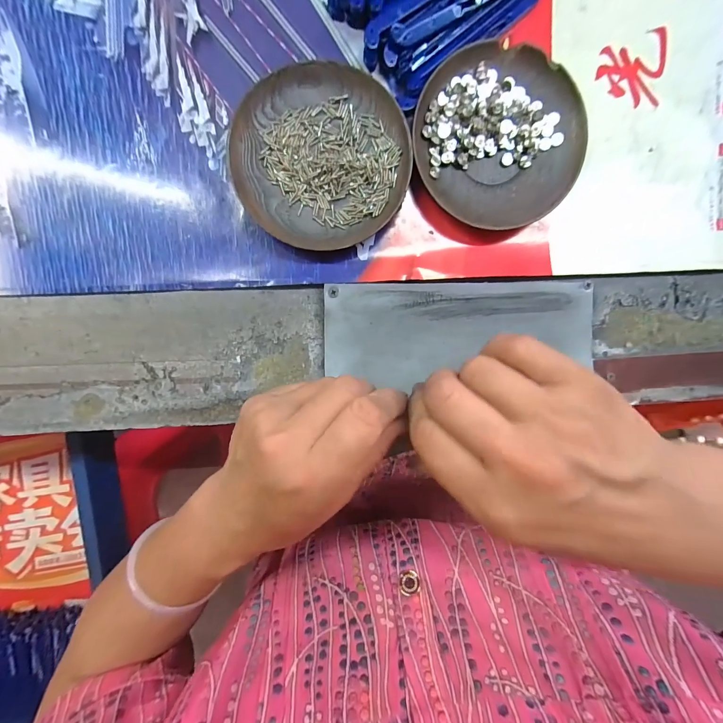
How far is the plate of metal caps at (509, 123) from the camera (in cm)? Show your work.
Edges: (496, 39), (496, 230)
Physical size ≈ 13.1 cm
Size in the image = 230 − 39 = 191 px
Focal length ≈ 330 px
Distance = focal length × physical size ÷ size in the image = 330 × 13.1 ÷ 191 = 22.6 cm
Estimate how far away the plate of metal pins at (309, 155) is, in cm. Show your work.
Edges: (320, 60), (320, 251)
Physical size ≈ 13.0 cm
Size in the image = 251 − 60 = 191 px
Distance = focal length × physical size ÷ size in the image = 330 × 13.0 ÷ 191 = 22.5 cm
